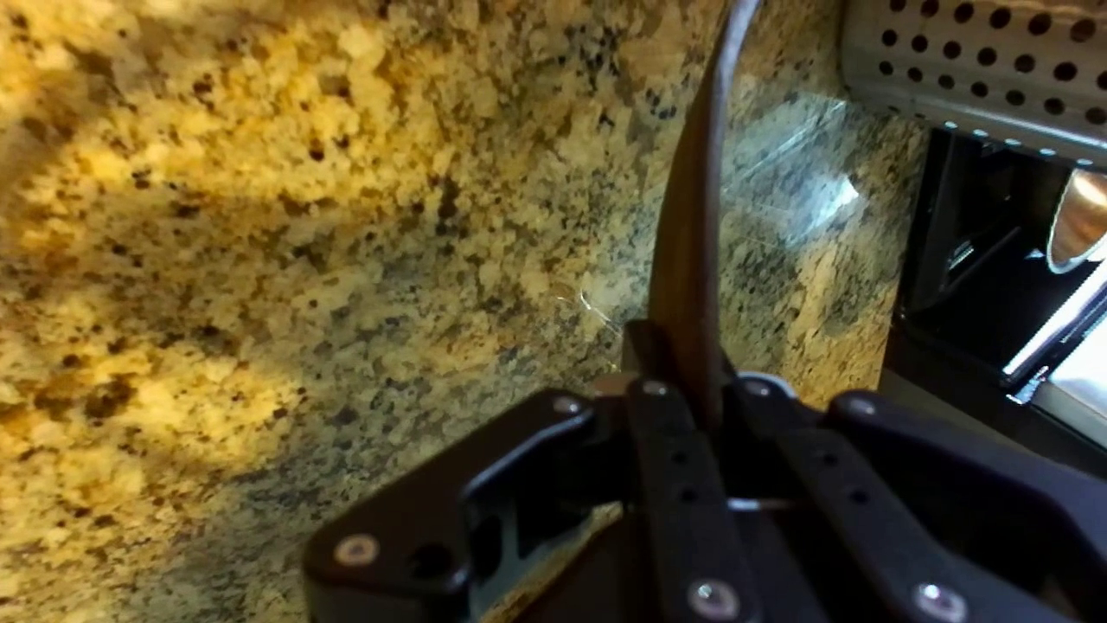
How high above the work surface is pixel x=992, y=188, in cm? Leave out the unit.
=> 2.2
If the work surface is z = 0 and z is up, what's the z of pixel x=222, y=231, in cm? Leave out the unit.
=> 0.0
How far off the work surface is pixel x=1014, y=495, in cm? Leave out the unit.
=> 19.0
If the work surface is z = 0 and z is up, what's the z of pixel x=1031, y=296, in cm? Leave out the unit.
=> 6.2
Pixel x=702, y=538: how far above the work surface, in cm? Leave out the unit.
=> 17.3
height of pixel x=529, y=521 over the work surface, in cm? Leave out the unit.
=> 14.1
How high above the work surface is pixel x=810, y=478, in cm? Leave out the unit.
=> 17.3
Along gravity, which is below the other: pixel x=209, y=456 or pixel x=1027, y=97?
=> pixel x=209, y=456
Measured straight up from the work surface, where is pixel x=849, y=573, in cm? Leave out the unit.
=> 18.6
